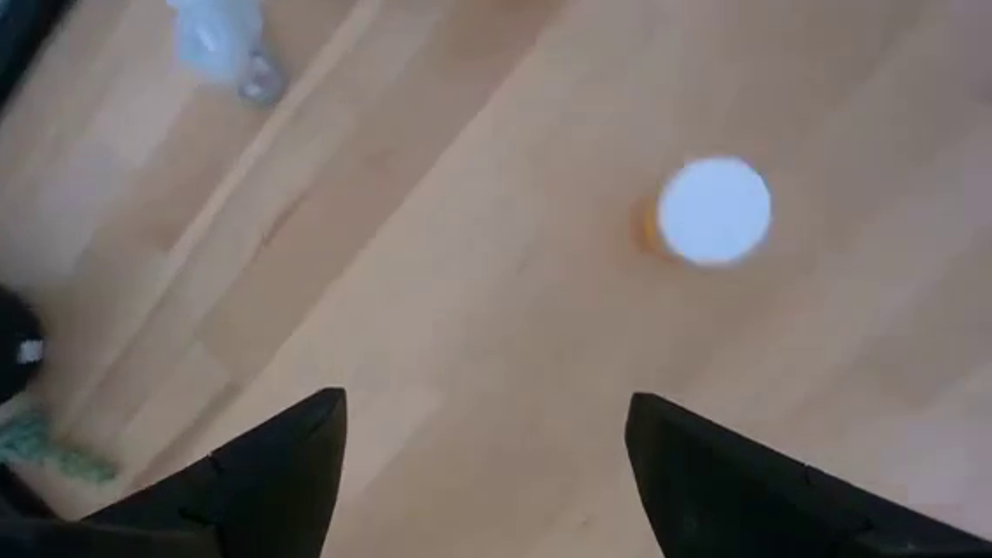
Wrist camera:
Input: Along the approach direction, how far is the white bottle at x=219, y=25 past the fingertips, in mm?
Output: 212 mm
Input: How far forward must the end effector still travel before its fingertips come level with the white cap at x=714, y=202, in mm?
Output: 141 mm
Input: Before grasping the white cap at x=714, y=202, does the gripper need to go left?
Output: No
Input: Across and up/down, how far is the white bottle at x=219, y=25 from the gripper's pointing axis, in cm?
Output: 11.8 cm to the left, 9.8 cm up
